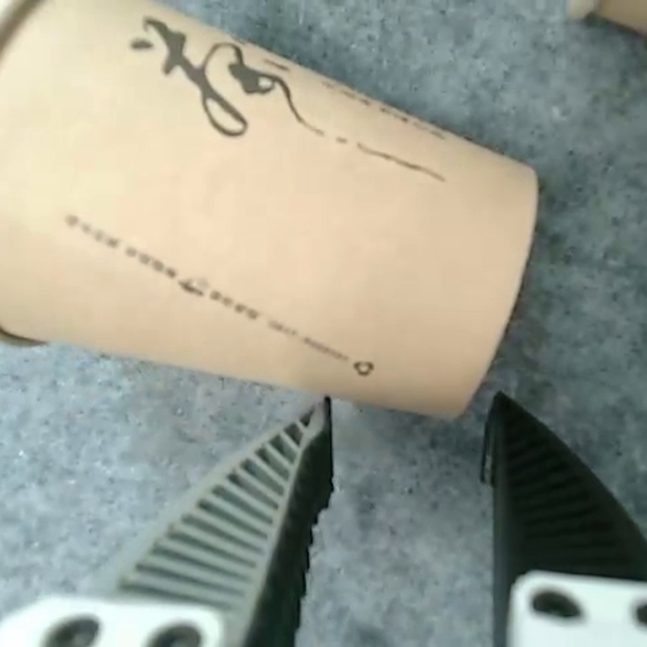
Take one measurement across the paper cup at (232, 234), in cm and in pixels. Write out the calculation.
Physical size ~ 5.6 cm
Edges: (209, 371), (264, 50)
Apparent size = sqrt((264 - 209)**2 + (371 - 50)**2) = 326 px
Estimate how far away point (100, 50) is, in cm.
9.1
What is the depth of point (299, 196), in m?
0.095
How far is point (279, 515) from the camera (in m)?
0.092
